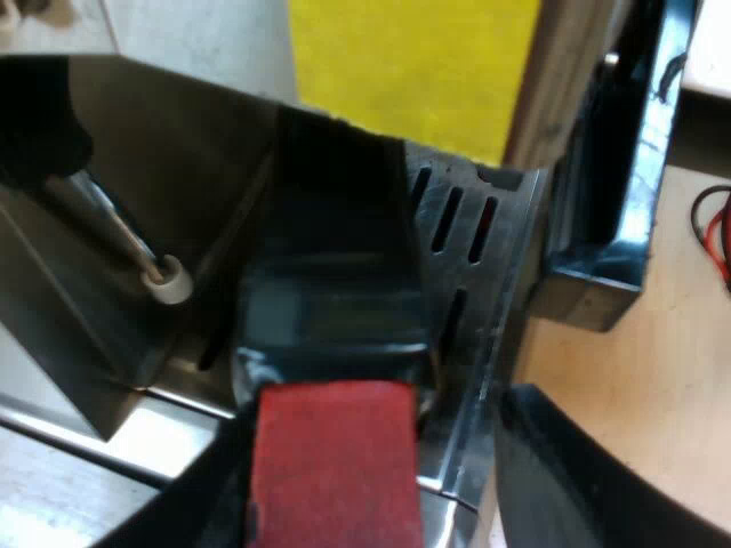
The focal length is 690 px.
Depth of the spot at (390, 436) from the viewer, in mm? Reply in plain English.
The range from the camera to the spot at (390, 436) is 96 mm.
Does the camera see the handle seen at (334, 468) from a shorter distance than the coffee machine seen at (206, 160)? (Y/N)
Y
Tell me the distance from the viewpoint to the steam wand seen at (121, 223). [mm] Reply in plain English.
As far as I can tell, the steam wand seen at (121, 223) is 199 mm from the camera.
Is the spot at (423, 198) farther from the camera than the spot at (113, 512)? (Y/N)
Y
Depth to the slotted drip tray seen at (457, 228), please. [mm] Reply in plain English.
The slotted drip tray seen at (457, 228) is at a depth of 288 mm.
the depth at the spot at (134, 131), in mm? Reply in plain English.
The spot at (134, 131) appears at a camera distance of 199 mm.
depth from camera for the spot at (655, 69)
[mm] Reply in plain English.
From the viewpoint of this photo, the spot at (655, 69) is 152 mm away.
